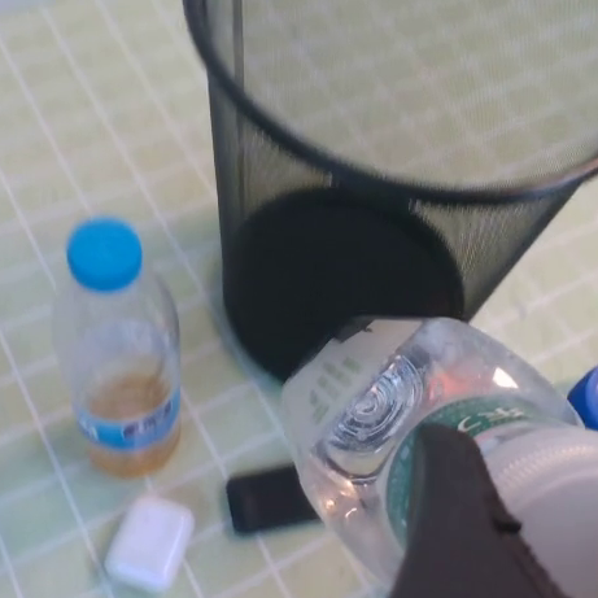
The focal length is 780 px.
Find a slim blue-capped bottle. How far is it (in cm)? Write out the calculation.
Pixel: (117, 350)
Edge pixels: (56, 349), (179, 343)
Apparent span = sqrt((179 - 56)^2 + (349 - 343)^2) = 123 px
Physical span ≈ 6.2 cm
Distance = focal length * physical span / apparent span = 780 * 6.2 / 123 = 39.3 cm
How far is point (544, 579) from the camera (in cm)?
7.1
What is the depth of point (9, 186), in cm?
63.0
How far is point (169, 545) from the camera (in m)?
0.486
